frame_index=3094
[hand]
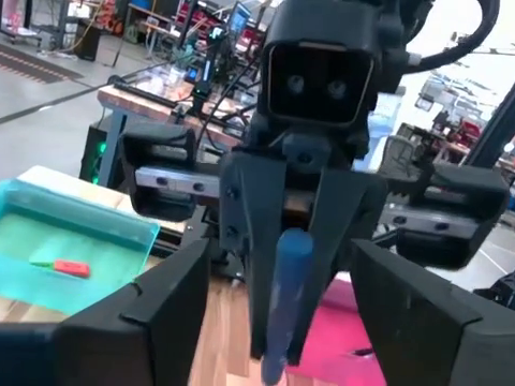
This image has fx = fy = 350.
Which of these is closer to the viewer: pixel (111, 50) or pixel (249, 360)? It's pixel (249, 360).
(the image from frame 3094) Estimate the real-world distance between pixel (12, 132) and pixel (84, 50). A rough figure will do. Around 2.8 meters.
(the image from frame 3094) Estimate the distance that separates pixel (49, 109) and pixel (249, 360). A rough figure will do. Just about 3.8 meters.
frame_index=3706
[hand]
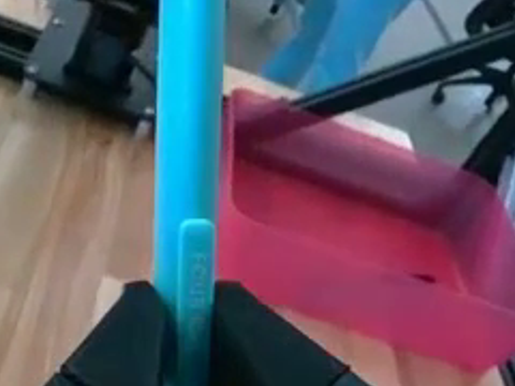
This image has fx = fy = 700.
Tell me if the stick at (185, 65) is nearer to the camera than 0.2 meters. Yes.
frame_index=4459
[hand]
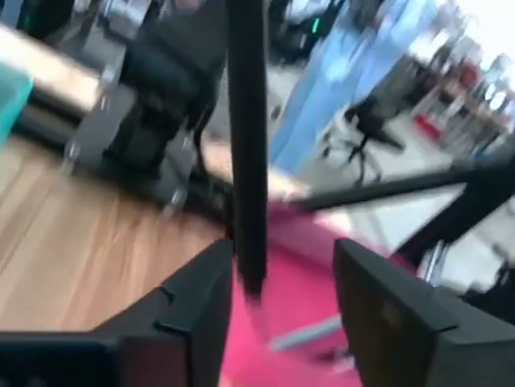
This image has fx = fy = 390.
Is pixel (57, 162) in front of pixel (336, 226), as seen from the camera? Yes.
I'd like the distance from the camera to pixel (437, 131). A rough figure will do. 4.3 meters, roughly.
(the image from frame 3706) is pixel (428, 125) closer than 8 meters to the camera Yes.
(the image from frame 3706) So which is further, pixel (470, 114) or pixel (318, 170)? Pixel (470, 114) is deeper.
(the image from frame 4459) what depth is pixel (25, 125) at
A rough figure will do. Roughly 0.4 meters.
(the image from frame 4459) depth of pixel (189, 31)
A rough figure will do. Estimated at 0.4 meters.
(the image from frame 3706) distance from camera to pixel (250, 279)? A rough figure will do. It's about 0.5 meters away.
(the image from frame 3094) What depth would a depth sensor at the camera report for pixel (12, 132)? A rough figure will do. That's 2.7 meters.
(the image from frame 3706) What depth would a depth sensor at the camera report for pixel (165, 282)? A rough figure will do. 0.1 meters from the camera.
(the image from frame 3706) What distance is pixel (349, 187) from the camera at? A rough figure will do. About 0.7 meters.
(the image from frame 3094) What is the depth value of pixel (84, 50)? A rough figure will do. Around 5.0 meters.
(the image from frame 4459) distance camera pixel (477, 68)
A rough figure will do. Around 4.0 meters.
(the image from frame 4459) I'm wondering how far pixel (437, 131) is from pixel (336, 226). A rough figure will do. Looks like 4.4 meters.
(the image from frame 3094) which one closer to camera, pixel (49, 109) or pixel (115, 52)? Going with pixel (49, 109).
